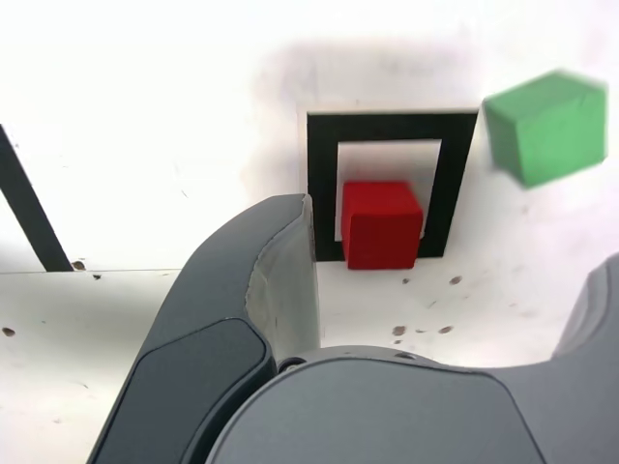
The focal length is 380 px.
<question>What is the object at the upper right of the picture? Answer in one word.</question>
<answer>Cube</answer>
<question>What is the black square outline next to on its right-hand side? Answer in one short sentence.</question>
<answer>The black square outline is next to a green block.</answer>
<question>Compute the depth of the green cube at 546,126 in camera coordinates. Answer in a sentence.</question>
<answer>I'd say 0.18 metres.</answer>
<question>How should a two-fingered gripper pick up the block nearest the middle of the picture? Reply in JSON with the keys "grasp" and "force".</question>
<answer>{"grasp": "close the fingers on two opposite flat sides", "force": "gentle but firm"}</answer>
